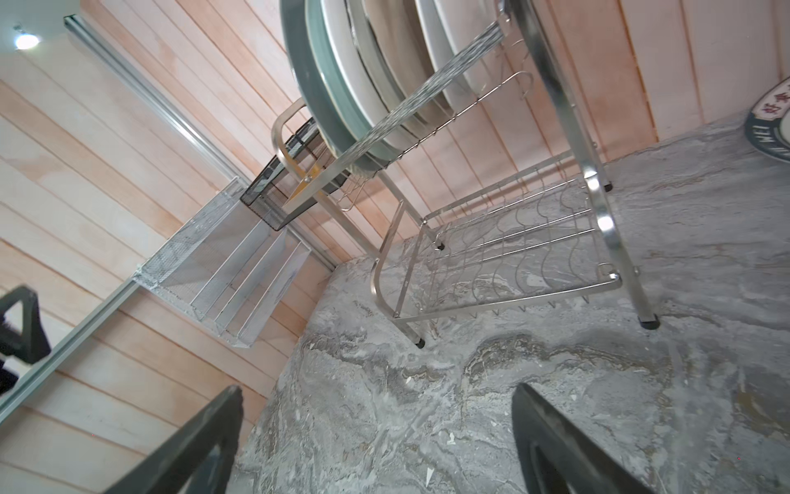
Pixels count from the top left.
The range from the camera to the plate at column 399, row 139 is 0.302 m.
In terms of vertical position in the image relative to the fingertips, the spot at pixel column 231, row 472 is further down.
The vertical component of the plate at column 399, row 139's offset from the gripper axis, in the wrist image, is 0.048 m up.
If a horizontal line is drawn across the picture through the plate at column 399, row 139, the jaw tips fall below it.
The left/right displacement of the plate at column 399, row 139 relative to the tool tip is 0.019 m to the right.
